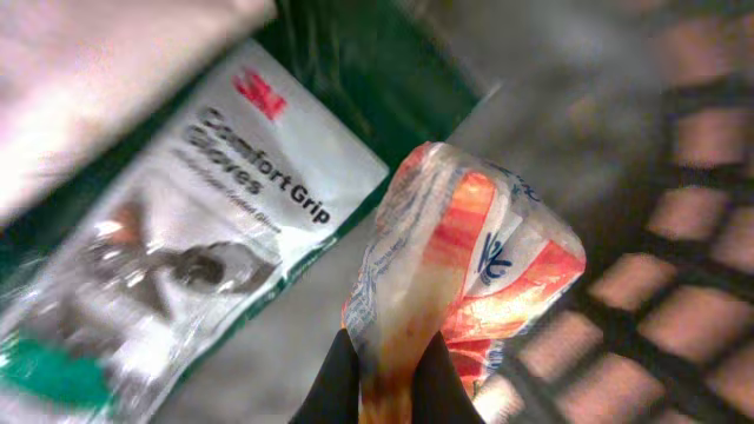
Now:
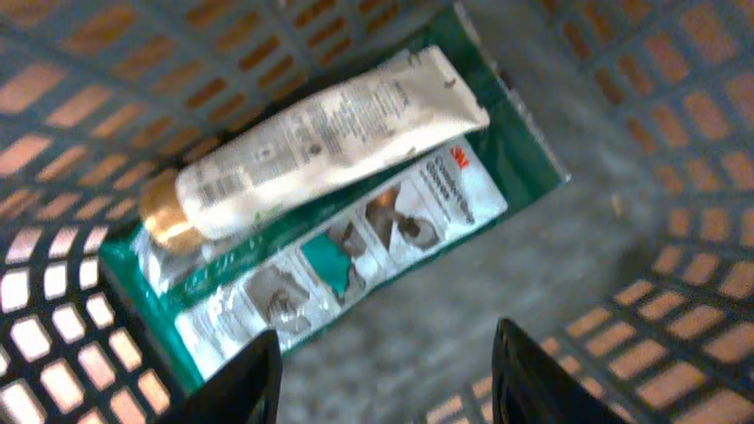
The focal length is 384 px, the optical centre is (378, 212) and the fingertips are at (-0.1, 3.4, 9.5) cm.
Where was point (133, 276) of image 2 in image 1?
out of view
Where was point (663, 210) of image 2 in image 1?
[666, 115]
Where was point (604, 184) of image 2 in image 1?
[559, 85]
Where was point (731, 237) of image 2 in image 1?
out of view
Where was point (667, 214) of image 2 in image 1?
[671, 125]
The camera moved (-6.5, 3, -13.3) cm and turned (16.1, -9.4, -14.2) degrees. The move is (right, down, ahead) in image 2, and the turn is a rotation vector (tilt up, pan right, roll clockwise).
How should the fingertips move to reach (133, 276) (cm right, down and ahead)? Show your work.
Match in image 1: out of view, so can't triangulate
Depth by eye ≈ 27.3 cm
Right of the camera ≈ -17.6 cm
Down from the camera ≈ 4.6 cm
From the fingertips = (right, down, depth) − fingertips = (-17.6, 4.6, 27.3) − (-0.1, 3.4, 9.5) = (-17.5, 1.2, 17.8) cm
Between the fingers? no
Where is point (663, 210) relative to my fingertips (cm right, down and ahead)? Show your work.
Match in image 1: (666, 115)
Lens distortion: small
Without the rotation = (666, 115) rotated by (-16.1, 9.4, 14.2) degrees = (781, 310)
Shift in x = 781 − 663 = 118 px
Pixels from centre = 781 − 378 = 403 px
Depth = (focal length × move right − pixels from centre × move ahead) ÷ shift = (384 × (-6.5) − 403 × (-13.3)) ÷ 118 = (-2496 − (-5359.9)) ÷ 118 = 2863.9 ÷ 118 = 24.3 cm
Right of the camera ≈ 18.4 cm
Down from the camera ≈ -0.2 cm
From the fingertips = (right, down, depth) − fingertips = (18.4, -0.2, 24.3) − (-0.1, 3.4, 9.5) = (18.5, -3.6, 14.8) cm
Between the fingers? no
